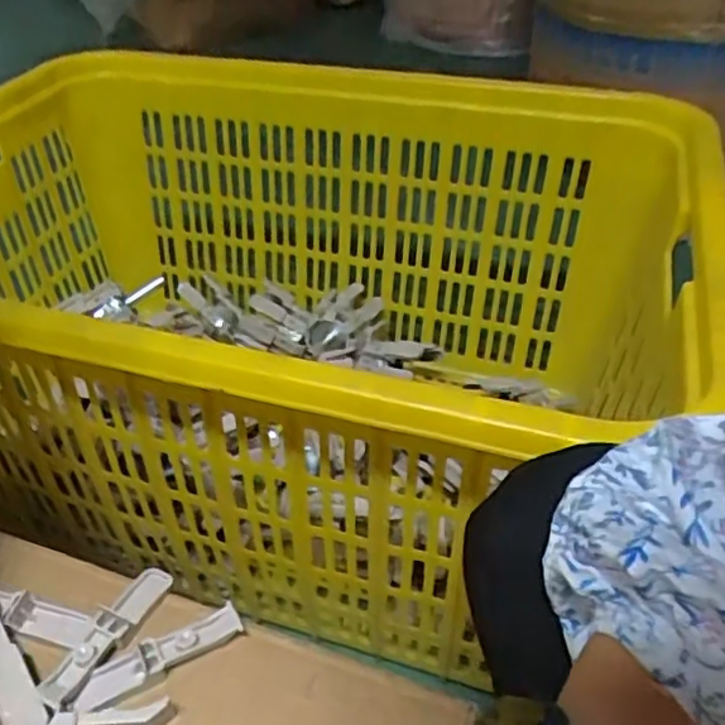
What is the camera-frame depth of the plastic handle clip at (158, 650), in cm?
41.0
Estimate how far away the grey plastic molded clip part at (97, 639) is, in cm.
42.5
